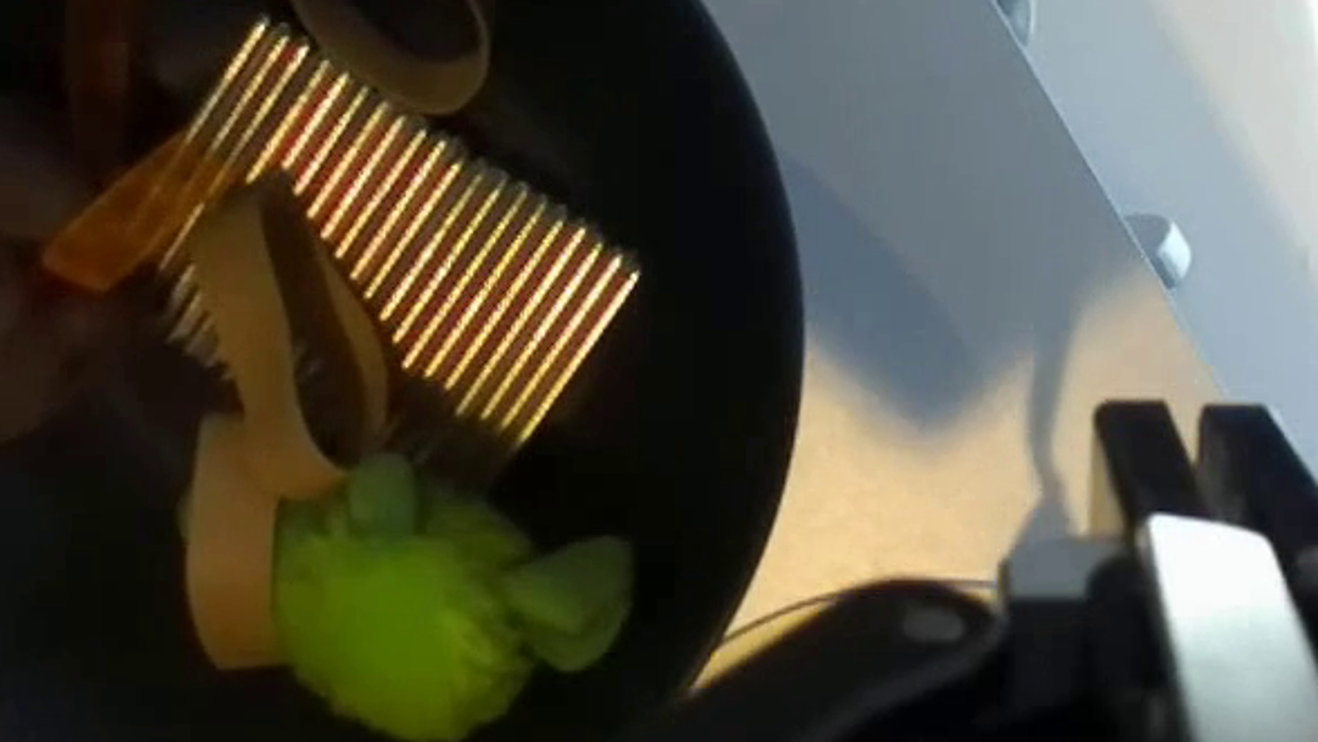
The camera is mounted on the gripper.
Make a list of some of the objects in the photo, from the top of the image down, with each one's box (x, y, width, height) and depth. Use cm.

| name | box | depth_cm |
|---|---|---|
| metal spring | [168, 22, 471, 460] | 28.5 |
| tan rubber band | [186, 182, 204, 318] | 26.5 |
| tan rubber band | [184, 415, 98, 255] | 26.0 |

